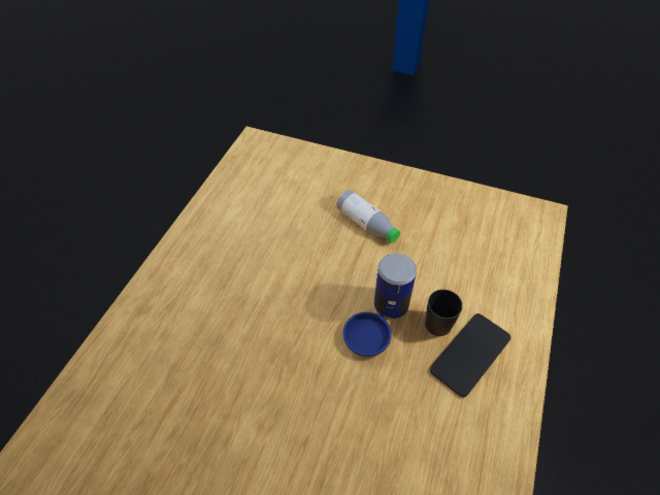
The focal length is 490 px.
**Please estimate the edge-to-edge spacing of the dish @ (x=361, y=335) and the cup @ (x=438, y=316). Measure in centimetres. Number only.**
7

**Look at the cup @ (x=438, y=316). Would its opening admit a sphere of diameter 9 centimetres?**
no

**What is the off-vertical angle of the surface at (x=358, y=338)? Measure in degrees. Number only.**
90

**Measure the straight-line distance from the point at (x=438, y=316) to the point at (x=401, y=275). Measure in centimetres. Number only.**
9

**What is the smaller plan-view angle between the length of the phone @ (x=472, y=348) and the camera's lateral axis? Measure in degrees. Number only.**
47

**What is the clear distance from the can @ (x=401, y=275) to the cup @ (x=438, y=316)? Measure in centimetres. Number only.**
3

